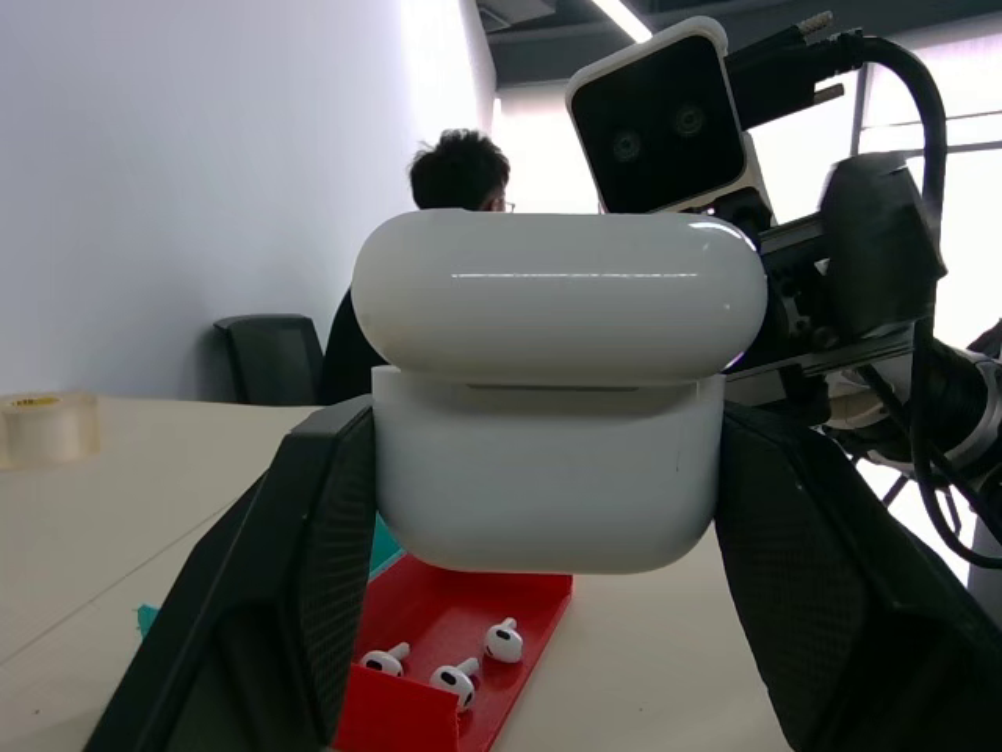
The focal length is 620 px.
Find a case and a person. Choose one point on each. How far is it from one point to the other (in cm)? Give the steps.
Case: pixel (548, 469), depth ≈ 8.5 cm
Person: pixel (456, 173), depth ≈ 106.7 cm
Gap in the image plane ≈ 37.7 cm
Depth gap = 106.7 − 8.5 = 98.2 cm
Distance = √(gap in the image plane² + depth gap²) = √(37.7² + 98.2²) = 105.2 cm
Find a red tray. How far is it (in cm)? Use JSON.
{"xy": [472, 618], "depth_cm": 33.8}
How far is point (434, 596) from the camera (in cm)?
35.4
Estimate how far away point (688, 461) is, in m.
0.083
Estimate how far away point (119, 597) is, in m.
0.363
